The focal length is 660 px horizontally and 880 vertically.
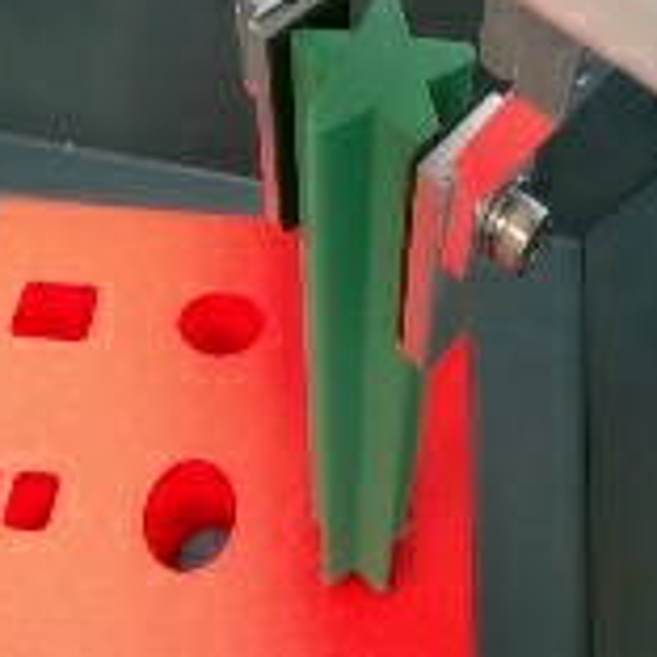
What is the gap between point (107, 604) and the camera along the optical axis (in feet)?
0.77

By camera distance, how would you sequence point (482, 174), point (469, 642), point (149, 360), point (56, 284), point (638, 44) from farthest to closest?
point (56, 284) → point (149, 360) → point (469, 642) → point (482, 174) → point (638, 44)

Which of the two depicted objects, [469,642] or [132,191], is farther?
[132,191]

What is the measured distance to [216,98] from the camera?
38.1 cm

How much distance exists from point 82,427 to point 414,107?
7.78 inches

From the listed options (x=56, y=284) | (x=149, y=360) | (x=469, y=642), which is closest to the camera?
(x=469, y=642)

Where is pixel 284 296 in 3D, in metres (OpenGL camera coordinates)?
(-0.020, 0.010, -0.298)

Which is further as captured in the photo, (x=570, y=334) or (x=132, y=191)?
(x=132, y=191)

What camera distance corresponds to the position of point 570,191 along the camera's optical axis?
363 mm

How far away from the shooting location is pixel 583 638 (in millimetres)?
276

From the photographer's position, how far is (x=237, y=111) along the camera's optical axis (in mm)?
382

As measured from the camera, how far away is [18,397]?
27.4 centimetres

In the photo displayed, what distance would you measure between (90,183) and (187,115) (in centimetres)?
6.7

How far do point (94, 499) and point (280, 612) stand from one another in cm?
8.0

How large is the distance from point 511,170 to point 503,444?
23.1cm

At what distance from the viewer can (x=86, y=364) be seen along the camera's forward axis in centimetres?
28.1

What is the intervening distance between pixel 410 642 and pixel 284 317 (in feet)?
0.39

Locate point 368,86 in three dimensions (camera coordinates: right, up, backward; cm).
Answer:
(0.7, 3.3, -12.1)

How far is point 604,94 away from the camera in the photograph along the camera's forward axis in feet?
1.09

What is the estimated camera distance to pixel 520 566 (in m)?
0.29

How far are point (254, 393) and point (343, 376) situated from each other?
117 mm

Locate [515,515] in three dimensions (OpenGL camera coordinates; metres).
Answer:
(0.088, -0.066, -0.302)
